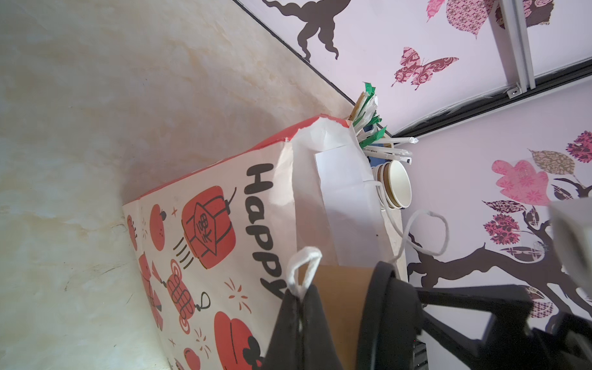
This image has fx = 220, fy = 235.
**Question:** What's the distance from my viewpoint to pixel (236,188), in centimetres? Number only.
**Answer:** 12.6

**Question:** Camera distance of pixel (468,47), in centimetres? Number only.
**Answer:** 60.5

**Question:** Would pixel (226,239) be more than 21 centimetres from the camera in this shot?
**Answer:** no

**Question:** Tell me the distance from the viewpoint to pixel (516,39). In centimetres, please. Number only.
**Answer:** 52.9

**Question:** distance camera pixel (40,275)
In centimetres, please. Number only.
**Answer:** 22.2

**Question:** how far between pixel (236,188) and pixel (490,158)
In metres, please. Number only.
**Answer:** 0.923

